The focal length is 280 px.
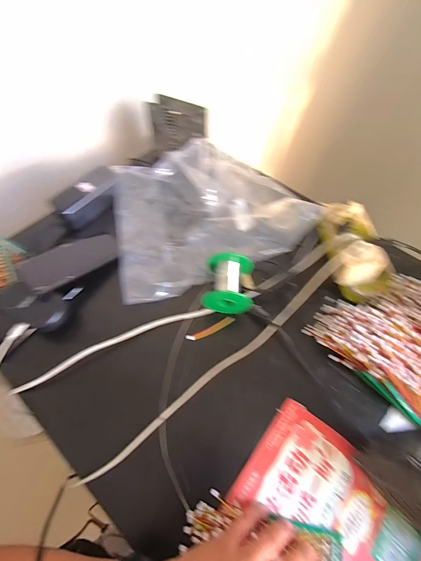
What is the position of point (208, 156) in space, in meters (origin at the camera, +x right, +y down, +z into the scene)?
(-0.004, -0.241, 0.548)

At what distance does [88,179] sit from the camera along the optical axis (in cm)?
52.6

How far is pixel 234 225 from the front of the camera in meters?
0.543

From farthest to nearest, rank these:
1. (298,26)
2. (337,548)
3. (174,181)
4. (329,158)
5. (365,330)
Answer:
(298,26) > (329,158) > (174,181) > (365,330) > (337,548)

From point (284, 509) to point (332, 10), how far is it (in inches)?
43.72

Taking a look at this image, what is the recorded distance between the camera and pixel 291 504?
1.075ft

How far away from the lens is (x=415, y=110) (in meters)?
0.758

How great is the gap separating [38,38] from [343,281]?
5.033 feet

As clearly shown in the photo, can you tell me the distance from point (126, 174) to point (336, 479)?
57.7 cm

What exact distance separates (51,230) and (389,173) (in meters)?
0.917

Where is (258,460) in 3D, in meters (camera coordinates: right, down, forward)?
(0.060, 0.225, 0.350)

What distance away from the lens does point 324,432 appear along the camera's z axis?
0.369 meters

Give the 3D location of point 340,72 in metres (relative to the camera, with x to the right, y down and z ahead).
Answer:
(0.381, -0.612, 0.822)

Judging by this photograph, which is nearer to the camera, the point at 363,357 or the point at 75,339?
the point at 363,357

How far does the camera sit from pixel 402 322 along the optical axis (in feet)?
1.250

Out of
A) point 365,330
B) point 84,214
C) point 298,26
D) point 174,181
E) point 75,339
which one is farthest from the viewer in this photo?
point 298,26

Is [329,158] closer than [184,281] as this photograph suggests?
No

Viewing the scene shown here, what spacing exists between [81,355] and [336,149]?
95.3 centimetres

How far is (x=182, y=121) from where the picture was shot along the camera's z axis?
1.744ft

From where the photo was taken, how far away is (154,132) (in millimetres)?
577

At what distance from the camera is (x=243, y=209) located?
0.535 meters

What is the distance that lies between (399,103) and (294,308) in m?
0.756

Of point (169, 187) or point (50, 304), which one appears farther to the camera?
point (169, 187)
